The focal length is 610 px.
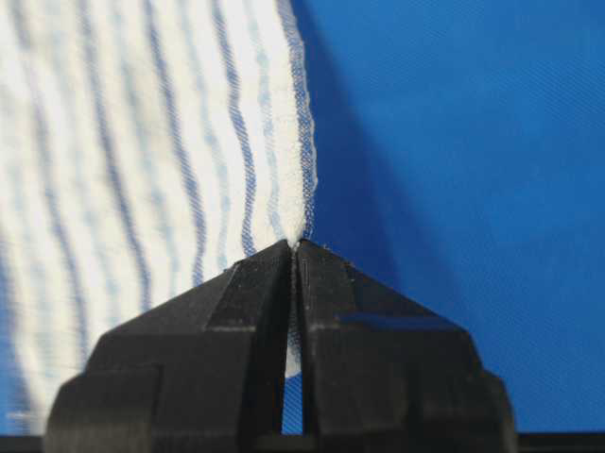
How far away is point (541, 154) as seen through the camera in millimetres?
204

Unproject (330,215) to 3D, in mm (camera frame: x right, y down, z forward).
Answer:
(11, -7, 208)

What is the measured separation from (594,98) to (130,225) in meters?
0.168

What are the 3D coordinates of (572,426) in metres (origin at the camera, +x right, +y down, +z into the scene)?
(0.083, 0.058, 0.186)

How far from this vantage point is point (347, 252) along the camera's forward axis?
0.205 metres

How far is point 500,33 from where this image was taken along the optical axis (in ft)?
0.711

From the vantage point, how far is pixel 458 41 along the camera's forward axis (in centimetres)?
21.7

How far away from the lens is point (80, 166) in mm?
233

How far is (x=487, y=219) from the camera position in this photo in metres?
0.202

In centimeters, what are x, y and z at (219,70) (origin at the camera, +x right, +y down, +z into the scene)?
(-2.9, -6.2, 22.9)

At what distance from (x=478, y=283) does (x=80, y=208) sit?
0.145 meters

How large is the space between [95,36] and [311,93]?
8.9cm

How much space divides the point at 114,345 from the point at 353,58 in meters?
0.164

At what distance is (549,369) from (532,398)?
11 mm

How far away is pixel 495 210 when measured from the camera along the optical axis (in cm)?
20.3

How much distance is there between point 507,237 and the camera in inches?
7.90

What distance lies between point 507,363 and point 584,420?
0.028 m

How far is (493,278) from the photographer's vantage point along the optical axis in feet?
0.650
